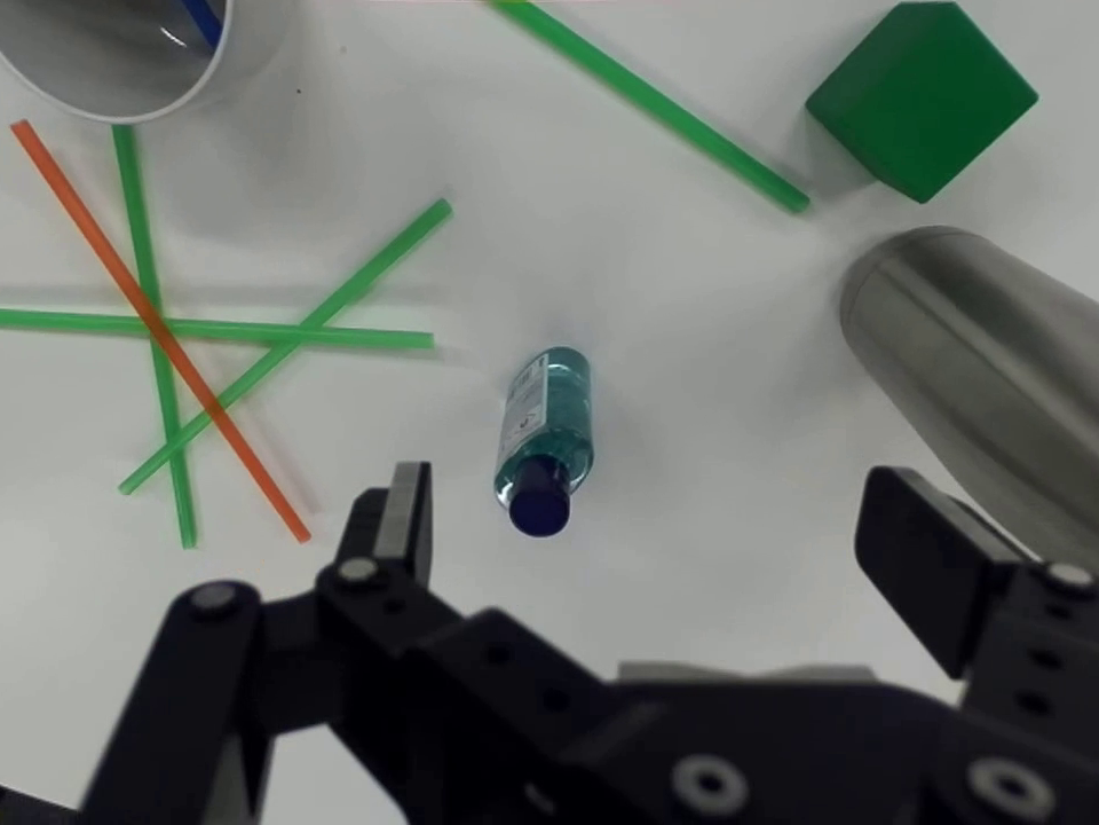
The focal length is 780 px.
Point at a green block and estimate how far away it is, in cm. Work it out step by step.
Location: (923, 95)
Opposite edges: (865, 39), (974, 156)
Apparent size = sqrt((974 - 865)^2 + (156 - 39)^2) = 160 px
Physical size ≈ 6.3 cm
Distance = focal length * physical size / apparent size = 780 * 6.3 / 160 = 30.7 cm
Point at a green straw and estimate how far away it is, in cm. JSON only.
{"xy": [622, 81], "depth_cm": 33.3}
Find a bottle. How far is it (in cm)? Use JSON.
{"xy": [546, 448], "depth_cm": 32.2}
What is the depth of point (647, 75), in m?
0.332
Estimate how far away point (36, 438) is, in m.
0.448
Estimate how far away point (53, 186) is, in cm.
35.7
